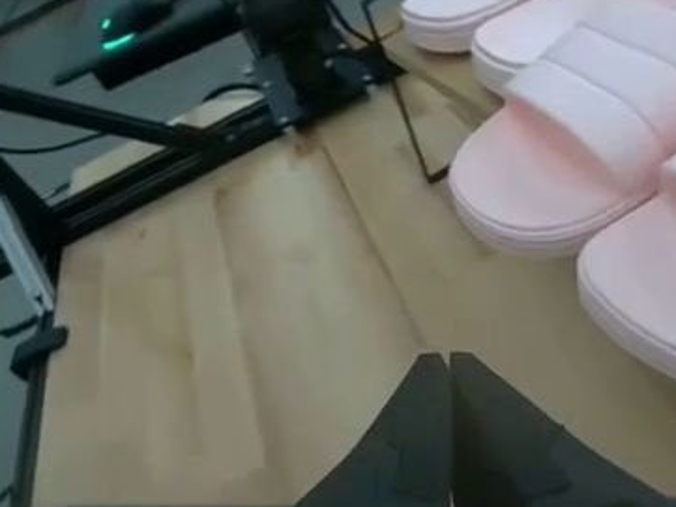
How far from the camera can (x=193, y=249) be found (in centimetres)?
64.9

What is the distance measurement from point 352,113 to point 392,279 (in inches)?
10.98

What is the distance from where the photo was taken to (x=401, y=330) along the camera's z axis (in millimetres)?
462

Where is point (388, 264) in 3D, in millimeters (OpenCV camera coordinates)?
(44, 10, 517)

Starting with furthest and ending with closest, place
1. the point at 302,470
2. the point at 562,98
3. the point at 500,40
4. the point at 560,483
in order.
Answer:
the point at 302,470
the point at 500,40
the point at 562,98
the point at 560,483

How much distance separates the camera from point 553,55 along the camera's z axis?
27.5cm

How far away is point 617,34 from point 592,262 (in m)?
0.110

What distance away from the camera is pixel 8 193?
2.328ft

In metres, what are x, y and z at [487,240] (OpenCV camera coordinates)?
(0.065, -0.006, 0.259)

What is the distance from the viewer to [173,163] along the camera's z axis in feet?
2.510

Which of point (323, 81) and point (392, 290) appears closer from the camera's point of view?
point (392, 290)

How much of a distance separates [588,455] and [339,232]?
0.510m

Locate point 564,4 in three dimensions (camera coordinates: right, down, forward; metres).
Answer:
(0.129, -0.141, 0.336)

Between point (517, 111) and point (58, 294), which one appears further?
point (58, 294)

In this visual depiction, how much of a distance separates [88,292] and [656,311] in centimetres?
60.8

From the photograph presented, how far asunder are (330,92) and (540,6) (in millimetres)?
400

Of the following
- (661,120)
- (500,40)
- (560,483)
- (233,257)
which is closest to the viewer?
(560,483)

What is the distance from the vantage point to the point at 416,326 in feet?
1.500

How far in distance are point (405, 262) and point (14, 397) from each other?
39.8 cm

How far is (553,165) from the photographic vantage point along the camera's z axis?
266 mm

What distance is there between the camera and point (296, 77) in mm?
720

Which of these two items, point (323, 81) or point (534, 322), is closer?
point (534, 322)

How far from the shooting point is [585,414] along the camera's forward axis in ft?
1.163
